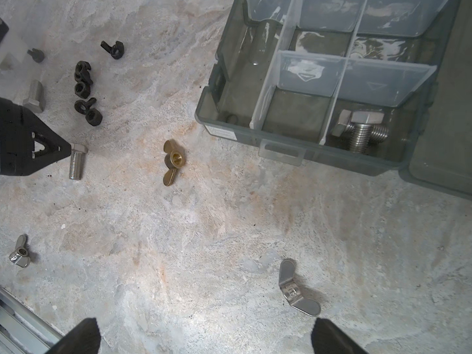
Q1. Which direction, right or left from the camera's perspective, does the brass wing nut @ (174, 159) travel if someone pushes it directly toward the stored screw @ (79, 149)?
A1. Left

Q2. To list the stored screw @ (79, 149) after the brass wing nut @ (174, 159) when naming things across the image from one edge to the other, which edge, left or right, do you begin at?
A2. Right

